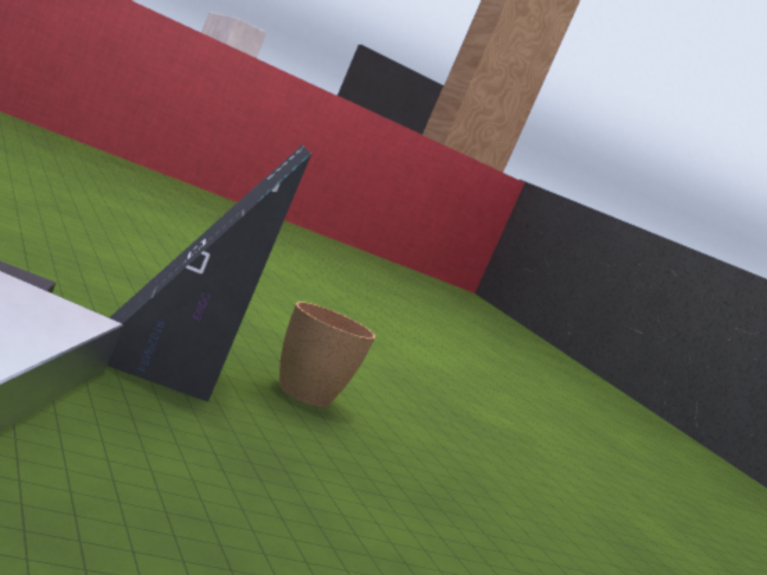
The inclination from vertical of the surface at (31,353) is 90°.
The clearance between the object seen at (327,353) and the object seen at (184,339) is 1.3 inches.
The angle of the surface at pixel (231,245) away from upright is 0°.
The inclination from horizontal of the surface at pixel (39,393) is 90°.
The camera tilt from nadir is 83°.
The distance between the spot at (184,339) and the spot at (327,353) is 3.8 inches.
